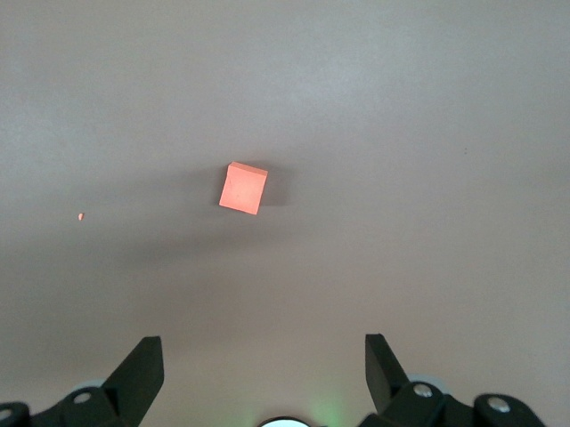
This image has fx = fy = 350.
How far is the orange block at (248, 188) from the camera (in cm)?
52.5
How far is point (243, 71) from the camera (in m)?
0.528
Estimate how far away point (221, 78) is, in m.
0.530
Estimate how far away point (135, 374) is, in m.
0.122
